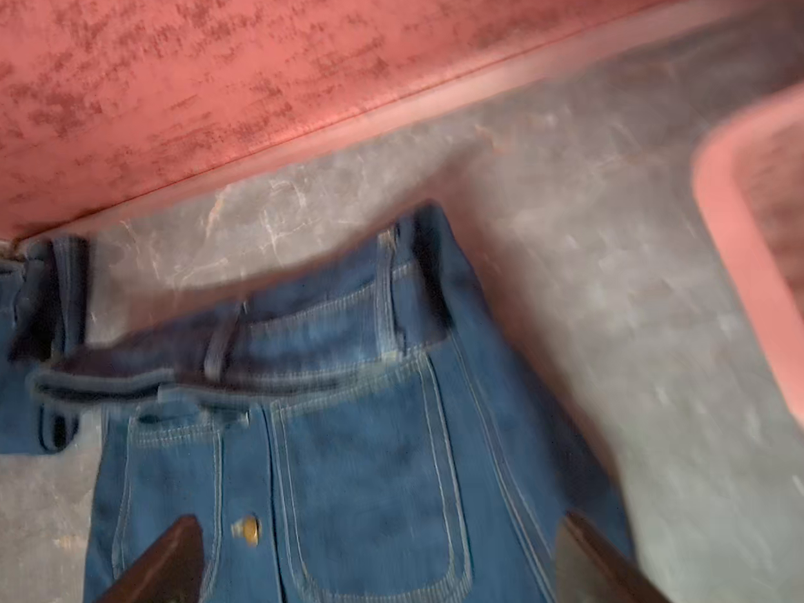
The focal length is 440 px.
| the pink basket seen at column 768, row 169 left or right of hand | Right |
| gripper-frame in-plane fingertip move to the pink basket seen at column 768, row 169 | Right 5.0in, up 2.3in |
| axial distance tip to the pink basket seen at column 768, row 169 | 3.0in |
